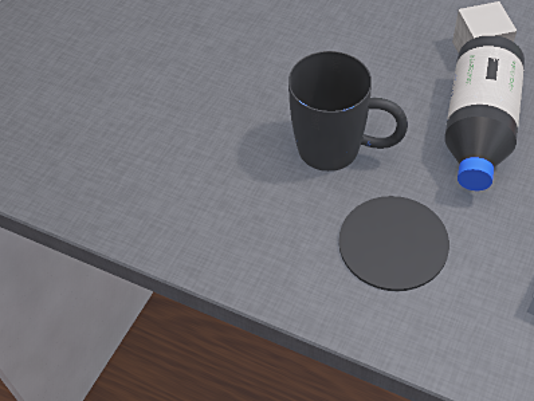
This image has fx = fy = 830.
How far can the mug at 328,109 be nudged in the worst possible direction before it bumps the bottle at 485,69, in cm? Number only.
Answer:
3.8
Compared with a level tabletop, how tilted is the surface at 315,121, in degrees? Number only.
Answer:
89
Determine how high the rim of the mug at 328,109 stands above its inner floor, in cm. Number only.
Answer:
8.4
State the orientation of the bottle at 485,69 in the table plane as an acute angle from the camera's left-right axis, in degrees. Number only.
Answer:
76
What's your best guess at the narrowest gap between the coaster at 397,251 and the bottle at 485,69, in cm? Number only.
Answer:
3.3
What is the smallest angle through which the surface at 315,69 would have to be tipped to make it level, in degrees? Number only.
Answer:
89
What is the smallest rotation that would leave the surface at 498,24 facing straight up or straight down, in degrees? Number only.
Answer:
0
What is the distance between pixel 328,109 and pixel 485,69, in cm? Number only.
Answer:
14.8
